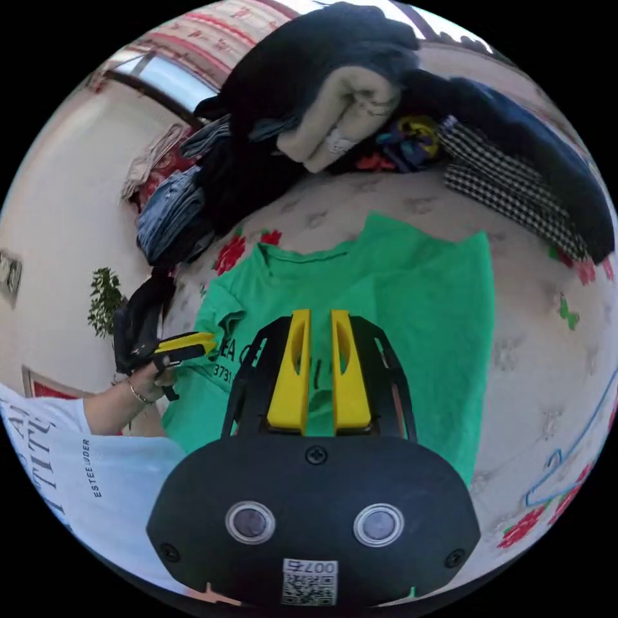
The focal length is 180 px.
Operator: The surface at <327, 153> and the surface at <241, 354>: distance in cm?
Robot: I get 46.5 centimeters.
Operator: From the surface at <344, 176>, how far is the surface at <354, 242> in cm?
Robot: About 25.0 centimeters, straight-line.
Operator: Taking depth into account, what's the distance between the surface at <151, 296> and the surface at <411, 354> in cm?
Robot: Estimated: 96.2 centimeters.
